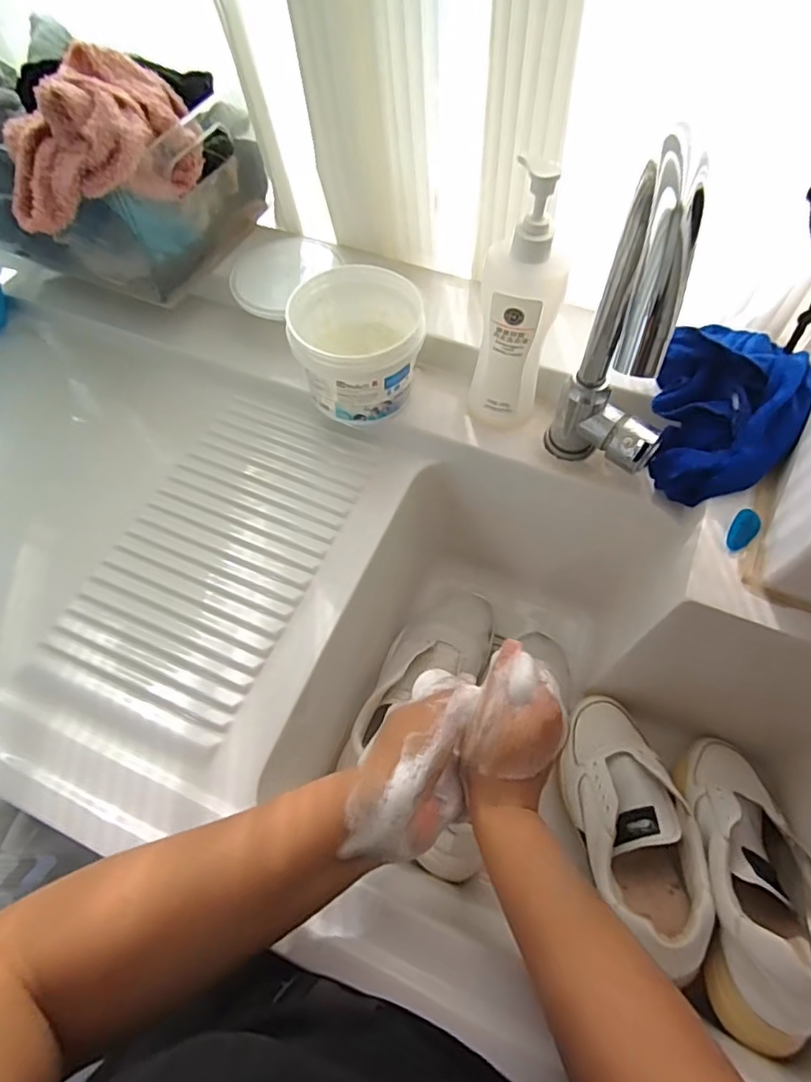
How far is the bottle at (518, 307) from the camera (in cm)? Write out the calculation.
Endpoints: (555, 164), (489, 425)
True span ≈ 22.3 cm
Span in pixels = √((555 - 489)² + (425 - 164)²) = 269 px
Focal length ≈ 580 px
Distance = focal length × true span / span in pixels = 580 × 22.3 / 269 = 48.1 cm
